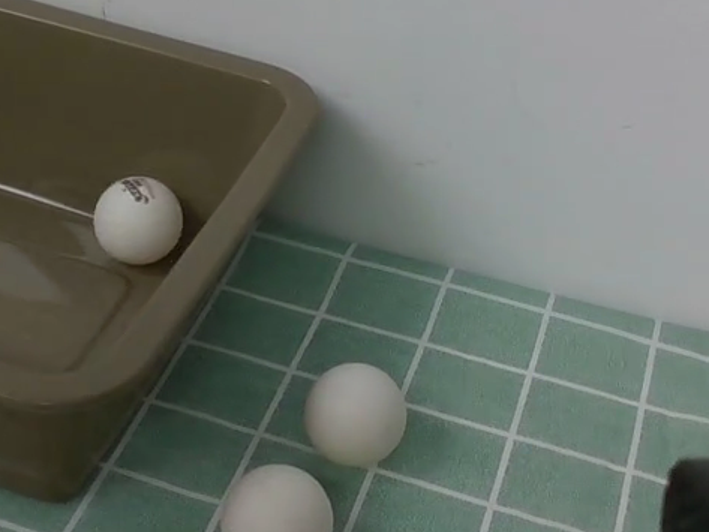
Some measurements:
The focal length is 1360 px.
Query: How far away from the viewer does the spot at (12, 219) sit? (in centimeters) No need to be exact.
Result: 63
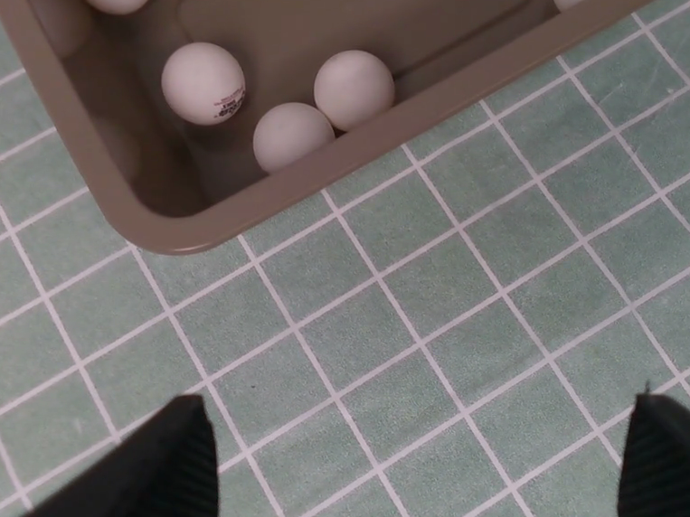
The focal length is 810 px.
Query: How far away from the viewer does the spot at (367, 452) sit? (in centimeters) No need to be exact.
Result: 38
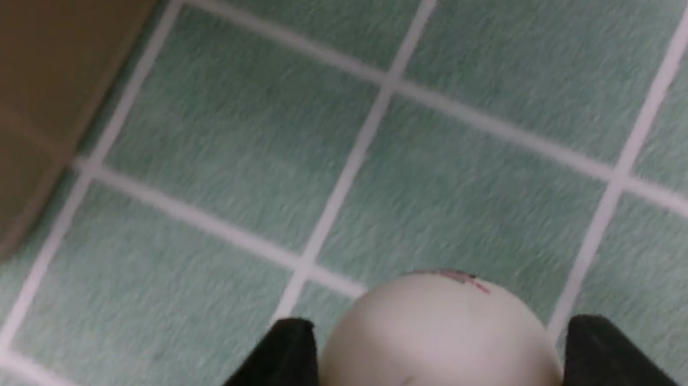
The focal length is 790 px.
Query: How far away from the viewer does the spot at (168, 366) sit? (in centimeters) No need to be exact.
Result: 15
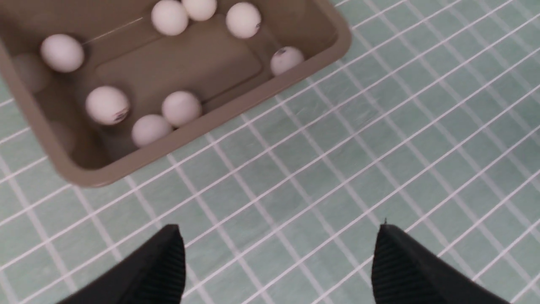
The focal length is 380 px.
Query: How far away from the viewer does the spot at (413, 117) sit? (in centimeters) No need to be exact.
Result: 47
